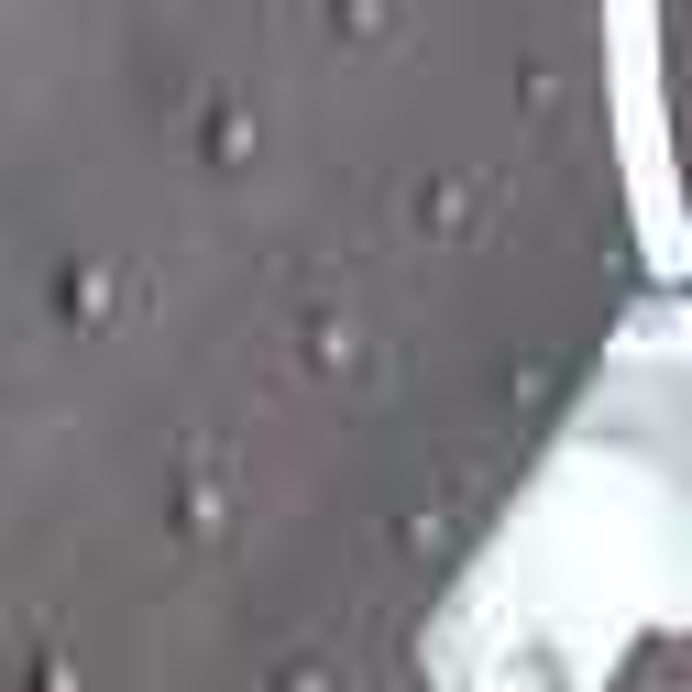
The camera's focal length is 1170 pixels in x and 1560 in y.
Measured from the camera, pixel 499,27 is 16.8 centimeters away.
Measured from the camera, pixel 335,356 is 15.2 centimeters away.
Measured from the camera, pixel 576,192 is 17.7 centimeters away.
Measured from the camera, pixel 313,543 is 15.0 centimeters away.
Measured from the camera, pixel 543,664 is 16.7 centimeters away.
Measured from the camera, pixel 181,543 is 13.9 centimeters away.
